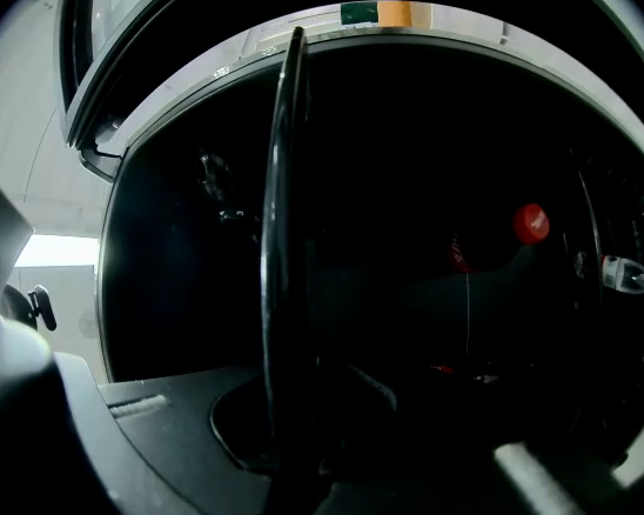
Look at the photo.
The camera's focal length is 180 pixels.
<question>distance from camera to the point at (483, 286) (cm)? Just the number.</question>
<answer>21.4</answer>
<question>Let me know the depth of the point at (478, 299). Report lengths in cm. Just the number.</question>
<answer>21.2</answer>
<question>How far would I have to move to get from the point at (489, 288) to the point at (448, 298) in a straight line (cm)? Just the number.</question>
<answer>7.8</answer>
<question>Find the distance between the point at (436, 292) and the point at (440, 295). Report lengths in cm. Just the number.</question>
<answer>0.8</answer>
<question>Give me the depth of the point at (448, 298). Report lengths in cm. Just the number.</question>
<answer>22.1</answer>
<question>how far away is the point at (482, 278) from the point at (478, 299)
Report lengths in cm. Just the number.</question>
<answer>3.3</answer>
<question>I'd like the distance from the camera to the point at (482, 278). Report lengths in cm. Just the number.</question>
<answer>21.6</answer>
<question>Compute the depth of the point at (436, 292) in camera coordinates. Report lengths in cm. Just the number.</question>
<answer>22.4</answer>
